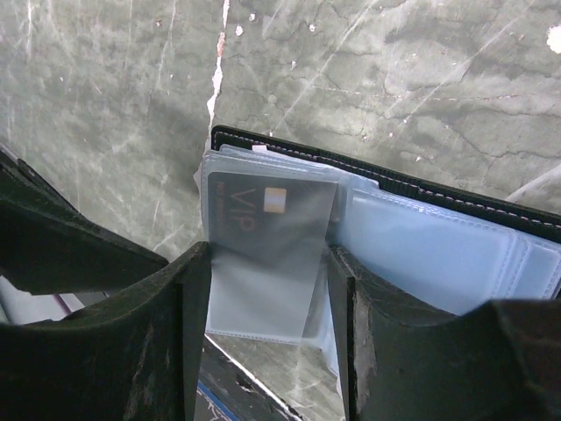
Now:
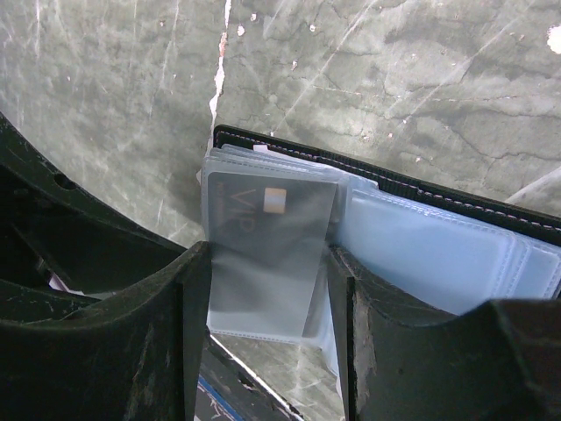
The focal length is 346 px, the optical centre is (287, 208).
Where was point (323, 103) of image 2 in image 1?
[322, 103]
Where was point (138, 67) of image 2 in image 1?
[134, 67]
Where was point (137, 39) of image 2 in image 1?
[132, 39]
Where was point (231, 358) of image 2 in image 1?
[229, 360]
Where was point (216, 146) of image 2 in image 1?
[213, 146]
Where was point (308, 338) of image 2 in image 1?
[308, 339]
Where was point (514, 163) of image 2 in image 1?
[515, 161]
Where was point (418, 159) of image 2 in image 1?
[419, 158]
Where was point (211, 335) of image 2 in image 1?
[209, 337]
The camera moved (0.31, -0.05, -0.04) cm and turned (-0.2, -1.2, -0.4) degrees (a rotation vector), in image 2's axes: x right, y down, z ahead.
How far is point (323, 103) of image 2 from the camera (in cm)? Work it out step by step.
In image 1: (322, 103)
Lens distortion: small
With the camera's turn undone = (322, 103) rotated by (0.2, 1.2, 0.4) degrees = (330, 102)
Shift in x = 330 - 323 = 7 px, too small to triangulate
Depth: about 13.3 cm
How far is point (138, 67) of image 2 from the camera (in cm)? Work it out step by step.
In image 1: (134, 67)
Lens distortion: small
With the camera's turn undone = (134, 67) rotated by (0.2, 1.2, 0.4) degrees = (143, 66)
Shift in x = 143 - 138 = 5 px, too small to triangulate
Depth: about 19.5 cm
